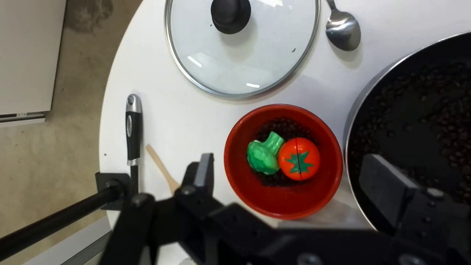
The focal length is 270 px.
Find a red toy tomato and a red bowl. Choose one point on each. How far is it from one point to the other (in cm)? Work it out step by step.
Red toy tomato: pixel (298, 156), depth: about 35.8 cm
Red bowl: pixel (283, 202), depth: about 38.0 cm
Offset across the image: about 6.9 cm
Depth offset = 38.0 - 35.8 = 2.2 cm
Distance = sqrt(offset across the image^2 + depth offset^2) = sqrt(6.9^2 + 2.2^2) = 7.2 cm
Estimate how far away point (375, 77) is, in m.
0.318
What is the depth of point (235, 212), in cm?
9.4
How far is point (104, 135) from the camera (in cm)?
54.4
